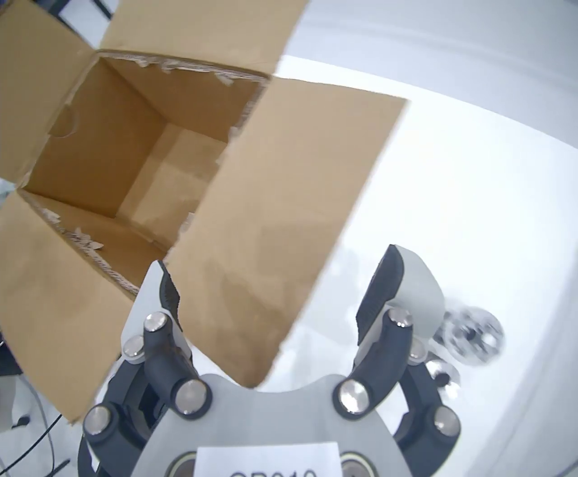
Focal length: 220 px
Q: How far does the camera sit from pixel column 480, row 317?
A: ~21.5 cm.
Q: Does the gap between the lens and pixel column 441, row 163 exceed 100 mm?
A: Yep.
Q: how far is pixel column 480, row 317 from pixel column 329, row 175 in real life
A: ~22.3 cm.
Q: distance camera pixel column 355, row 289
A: ~29.1 cm.
